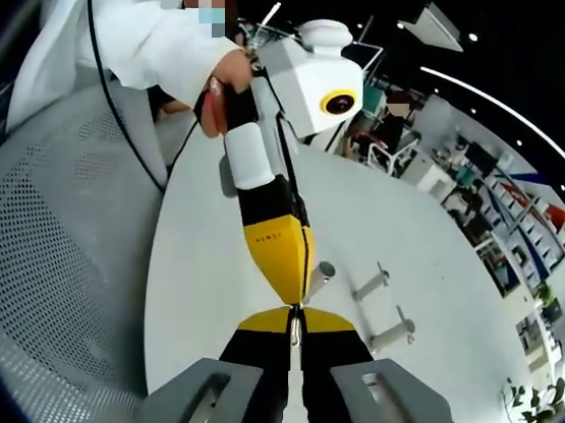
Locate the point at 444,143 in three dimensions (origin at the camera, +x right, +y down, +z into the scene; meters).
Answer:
(3.952, -1.668, 3.978)

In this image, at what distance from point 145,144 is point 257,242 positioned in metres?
0.242

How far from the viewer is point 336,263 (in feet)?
1.017

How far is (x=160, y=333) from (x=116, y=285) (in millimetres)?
82

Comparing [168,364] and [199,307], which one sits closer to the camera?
[168,364]

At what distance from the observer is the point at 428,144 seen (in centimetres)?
421.9

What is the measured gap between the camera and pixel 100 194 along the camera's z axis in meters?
0.167

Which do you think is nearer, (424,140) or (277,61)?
(277,61)

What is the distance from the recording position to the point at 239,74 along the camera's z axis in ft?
0.398

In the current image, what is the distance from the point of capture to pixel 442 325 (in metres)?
0.285

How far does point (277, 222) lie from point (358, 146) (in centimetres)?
231.1

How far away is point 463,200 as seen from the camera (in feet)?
10.266

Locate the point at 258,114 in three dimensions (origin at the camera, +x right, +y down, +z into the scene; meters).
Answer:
(-0.013, -0.053, 0.108)

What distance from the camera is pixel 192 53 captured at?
0.120m

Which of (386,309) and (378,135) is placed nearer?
(386,309)

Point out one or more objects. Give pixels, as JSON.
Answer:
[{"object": "thin cotter pin", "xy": [294, 336]}]

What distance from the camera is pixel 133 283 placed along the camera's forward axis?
7.64 inches

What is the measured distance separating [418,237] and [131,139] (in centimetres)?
65.7
